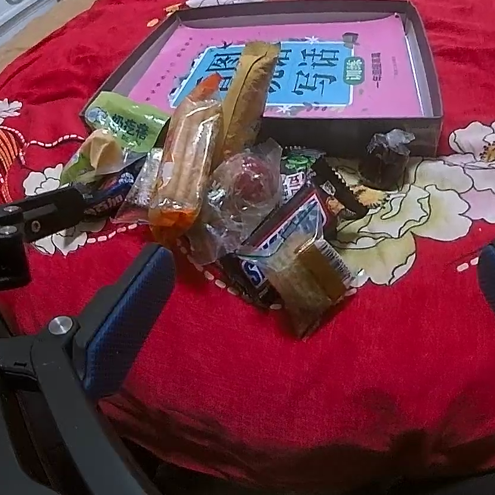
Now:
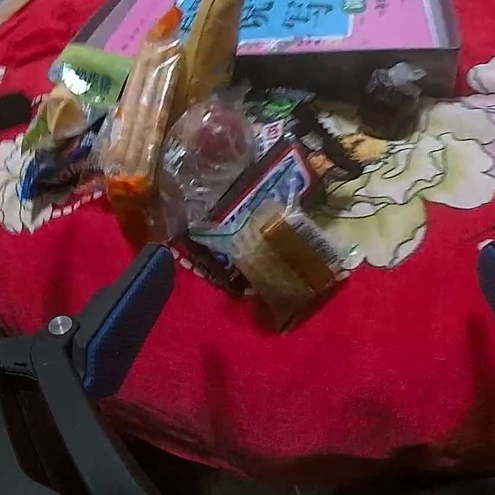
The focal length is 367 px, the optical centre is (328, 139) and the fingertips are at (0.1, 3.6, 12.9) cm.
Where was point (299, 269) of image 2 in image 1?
[321, 283]
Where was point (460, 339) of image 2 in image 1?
[448, 344]
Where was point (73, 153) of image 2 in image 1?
[111, 188]
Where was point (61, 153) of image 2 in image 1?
[98, 188]
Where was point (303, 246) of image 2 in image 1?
[325, 265]
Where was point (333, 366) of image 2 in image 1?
[345, 365]
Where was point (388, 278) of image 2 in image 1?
[387, 293]
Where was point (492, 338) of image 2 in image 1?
[478, 343]
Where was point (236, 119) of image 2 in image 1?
[268, 169]
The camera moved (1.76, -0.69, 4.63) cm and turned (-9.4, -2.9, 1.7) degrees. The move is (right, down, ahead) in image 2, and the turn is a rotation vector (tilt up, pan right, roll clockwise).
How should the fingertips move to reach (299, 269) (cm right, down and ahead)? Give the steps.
In image 1: (321, 283)
Lens distortion: too large to triangulate
Depth by eye ≈ 13.2 cm
Right of the camera ≈ -1.1 cm
Down from the camera ≈ 4.9 cm
From the fingertips = (right, down, depth) - fingertips = (-1.1, 4.9, 13.2) - (0.1, 3.6, 12.9) = (-1.2, 1.3, 0.3) cm
If I closed now, would that point be between the fingertips? maybe
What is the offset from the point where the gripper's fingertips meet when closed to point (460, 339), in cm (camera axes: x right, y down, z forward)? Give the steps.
In image 1: (448, 344)
Lens distortion: significant, but it mostly cancels in the depth
Without the rotation = (448, 344) rotated by (9.4, 2.9, -1.7) degrees = (464, 270)
Disparity in y = 270 - 339 = -69 px
Pixels from centre = 270 - 139 = 131 px
Depth = (focal length * move down - pixels from centre * move ahead) / disparity = (367 * (-0.69) - 131 * 4.63) / (-69) = (-253.23 - 606.53) / (-69) = -859.76 / (-69) = 12.5 cm
Right of the camera ≈ 5.3 cm
Down from the camera ≈ 8.1 cm
From the fingertips = (right, down, depth) - fingertips = (5.3, 8.1, 12.5) - (0.1, 3.6, 12.9) = (5.2, 4.5, -0.4) cm
If I closed now, would that point be between the fingertips? no
